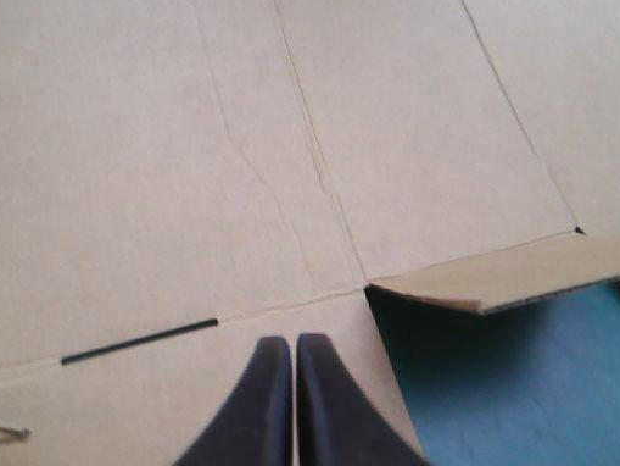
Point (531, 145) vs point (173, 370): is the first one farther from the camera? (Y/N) Y
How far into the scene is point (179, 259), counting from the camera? 10.0 in
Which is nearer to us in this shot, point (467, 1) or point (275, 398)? Point (275, 398)
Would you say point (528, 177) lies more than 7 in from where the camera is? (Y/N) Y
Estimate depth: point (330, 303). 9.9 in
